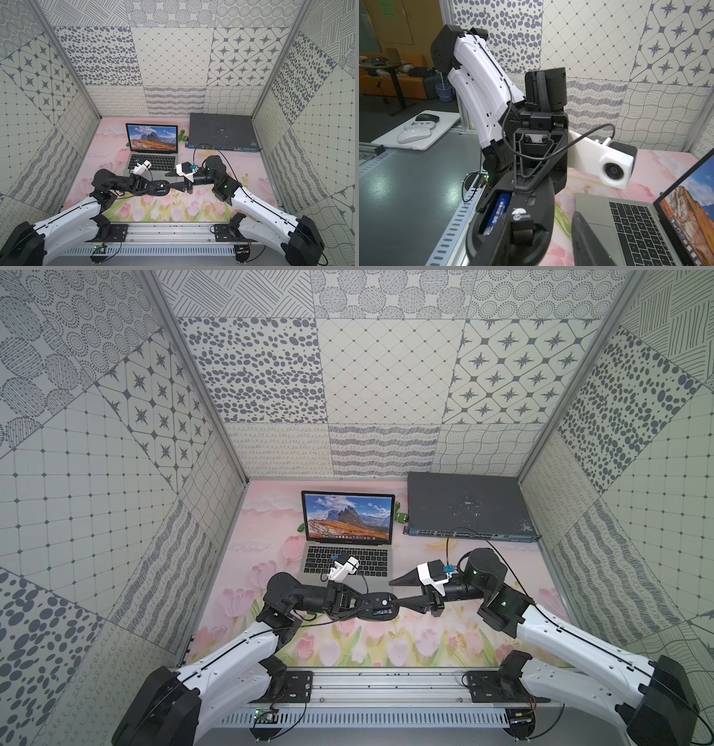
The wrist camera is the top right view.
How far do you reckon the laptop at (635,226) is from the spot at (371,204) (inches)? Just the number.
26.5
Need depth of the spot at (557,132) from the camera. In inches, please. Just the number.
7.3
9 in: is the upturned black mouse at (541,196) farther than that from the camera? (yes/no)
No.
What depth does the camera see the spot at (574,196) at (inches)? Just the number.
18.4
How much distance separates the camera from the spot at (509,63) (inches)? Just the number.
25.1
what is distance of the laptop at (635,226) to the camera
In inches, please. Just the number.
15.2
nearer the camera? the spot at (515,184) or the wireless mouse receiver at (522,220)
wireless mouse receiver at (522,220)
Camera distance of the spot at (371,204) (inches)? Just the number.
16.8
